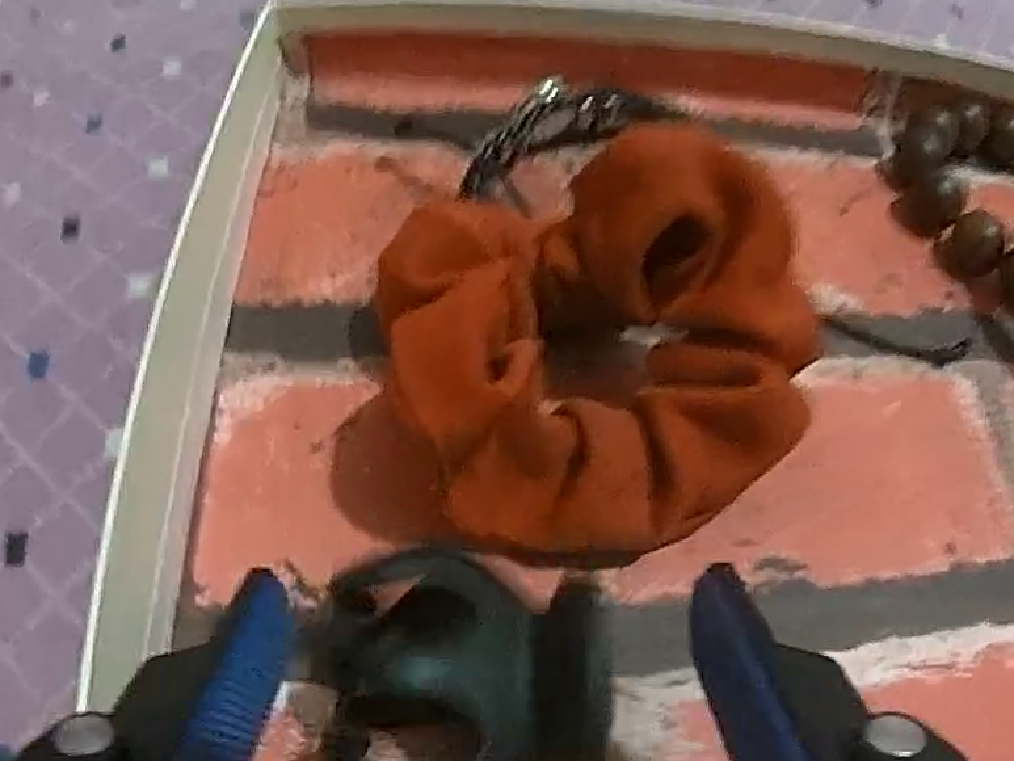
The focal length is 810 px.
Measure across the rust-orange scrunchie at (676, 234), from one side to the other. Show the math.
Actual span ≈ 7.0 cm
Opposite edges: (557, 221), (675, 538)
Span in pixels = √((675 - 557)² + (538 - 221)²) = 338 px
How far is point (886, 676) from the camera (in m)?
0.150
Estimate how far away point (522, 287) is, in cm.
15.3
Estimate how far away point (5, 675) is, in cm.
14.5
